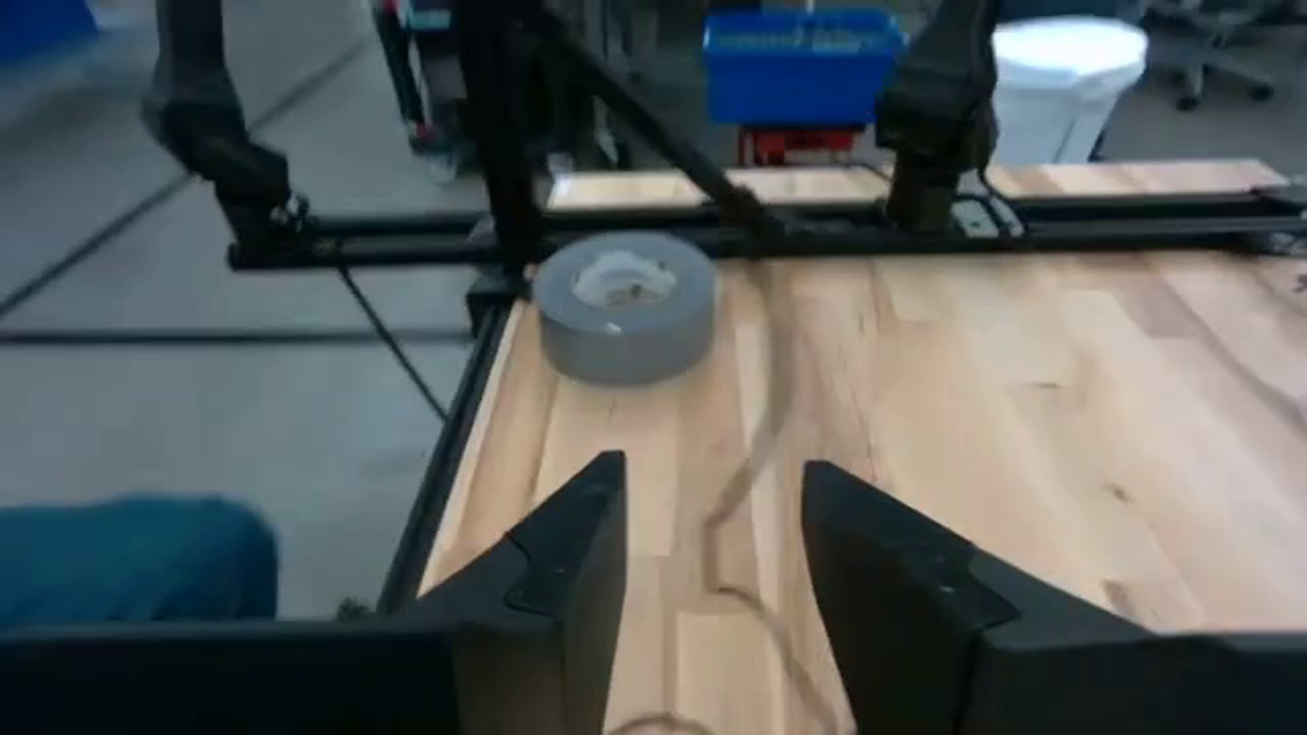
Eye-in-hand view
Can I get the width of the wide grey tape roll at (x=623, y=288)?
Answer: roughly 12.3 centimeters
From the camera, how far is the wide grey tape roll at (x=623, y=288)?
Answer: roughly 53.5 centimeters
